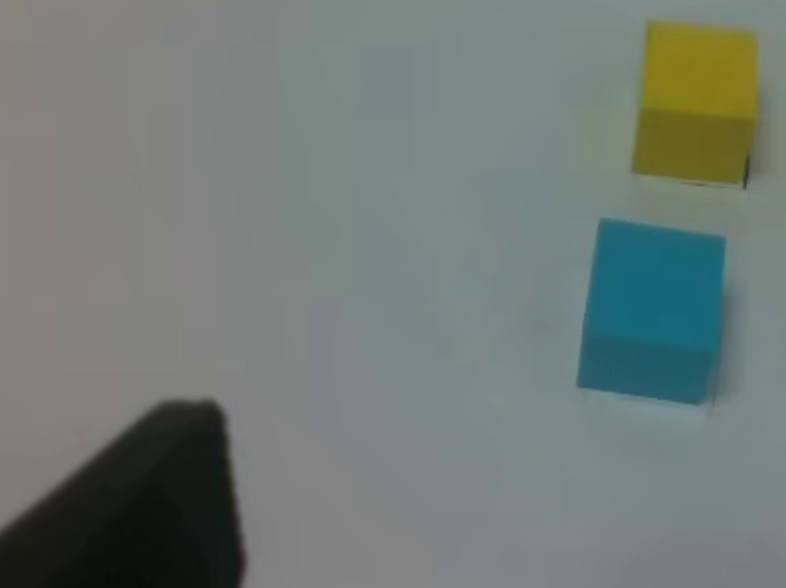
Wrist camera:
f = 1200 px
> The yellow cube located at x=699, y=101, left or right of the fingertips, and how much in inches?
The arm's lateral step to align the jaws with the yellow cube located at x=699, y=101 is 2.0 in right.
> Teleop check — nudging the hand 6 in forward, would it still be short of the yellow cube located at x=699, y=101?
yes
